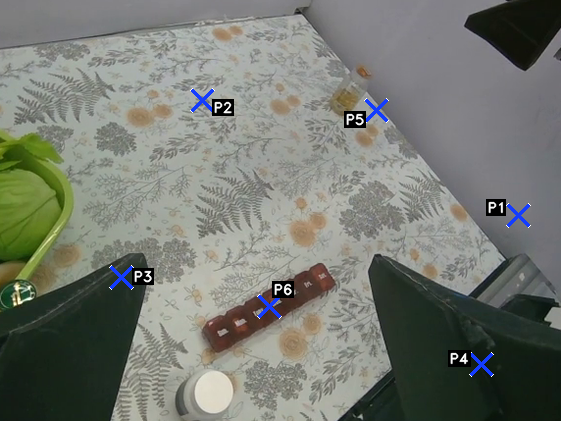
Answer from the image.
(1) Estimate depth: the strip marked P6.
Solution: 50.0 cm
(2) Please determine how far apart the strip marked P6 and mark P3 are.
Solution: 39.4 cm
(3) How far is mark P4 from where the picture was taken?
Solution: 7.7 cm
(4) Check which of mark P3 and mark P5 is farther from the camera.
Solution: Mark P5
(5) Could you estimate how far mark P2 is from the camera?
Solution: 66.5 cm
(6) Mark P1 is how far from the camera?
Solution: 76.6 cm
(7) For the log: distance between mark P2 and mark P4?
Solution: 65.2 cm
